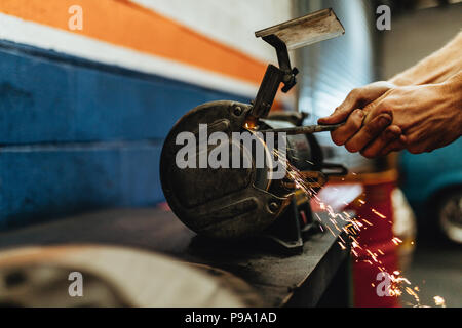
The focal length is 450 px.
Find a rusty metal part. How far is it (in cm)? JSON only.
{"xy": [306, 30], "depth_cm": 59.6}
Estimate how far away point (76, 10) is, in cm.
87.9
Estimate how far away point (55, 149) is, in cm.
84.8
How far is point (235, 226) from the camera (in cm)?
60.5
